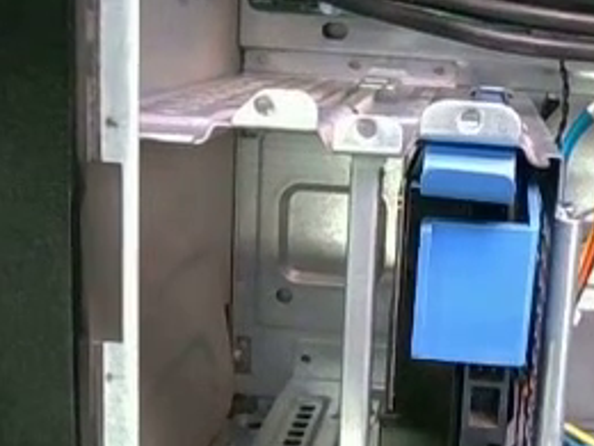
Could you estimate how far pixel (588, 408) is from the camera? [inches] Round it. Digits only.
13
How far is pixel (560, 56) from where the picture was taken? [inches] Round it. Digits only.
8
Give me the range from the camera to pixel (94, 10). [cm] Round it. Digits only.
15
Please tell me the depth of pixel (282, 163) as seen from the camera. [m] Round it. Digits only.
0.32
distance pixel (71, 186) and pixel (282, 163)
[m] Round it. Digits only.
0.17
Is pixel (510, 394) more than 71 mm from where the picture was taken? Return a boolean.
true
